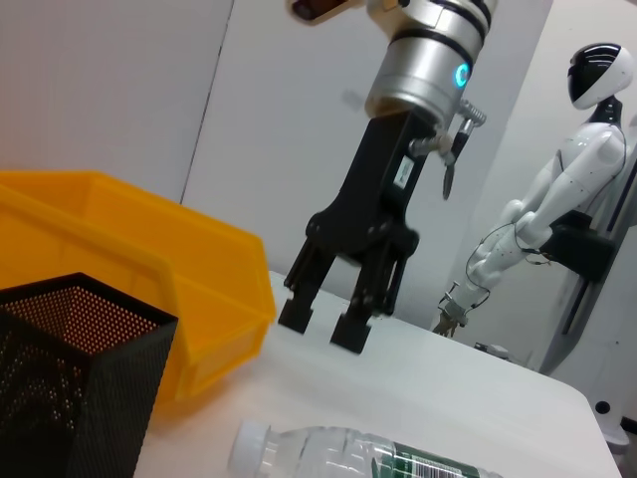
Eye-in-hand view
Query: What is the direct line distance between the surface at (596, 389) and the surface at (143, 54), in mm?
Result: Best guess: 1891 millimeters.
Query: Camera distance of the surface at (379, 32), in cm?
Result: About 81.0 centimeters from the camera.
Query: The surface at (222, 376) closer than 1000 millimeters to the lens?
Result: yes
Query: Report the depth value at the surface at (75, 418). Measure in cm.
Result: Somewhere near 28.3 centimeters.
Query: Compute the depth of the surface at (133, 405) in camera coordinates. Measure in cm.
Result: That's 32.6 centimeters.
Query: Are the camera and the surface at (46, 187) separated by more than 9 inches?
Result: yes
